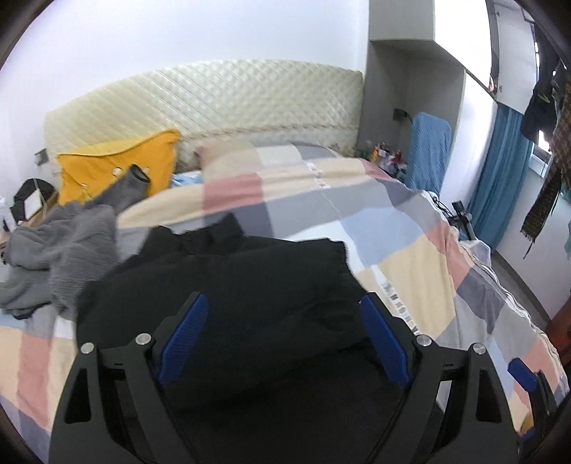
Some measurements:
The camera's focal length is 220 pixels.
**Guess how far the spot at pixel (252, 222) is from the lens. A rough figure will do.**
0.58m.

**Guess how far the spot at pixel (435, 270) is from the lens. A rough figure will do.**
0.45m.

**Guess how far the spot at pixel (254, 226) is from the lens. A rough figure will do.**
0.56m.

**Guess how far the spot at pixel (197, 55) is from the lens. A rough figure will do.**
0.70m.

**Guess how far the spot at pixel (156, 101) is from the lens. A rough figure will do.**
0.71m.

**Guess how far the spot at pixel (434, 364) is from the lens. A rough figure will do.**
0.05m.

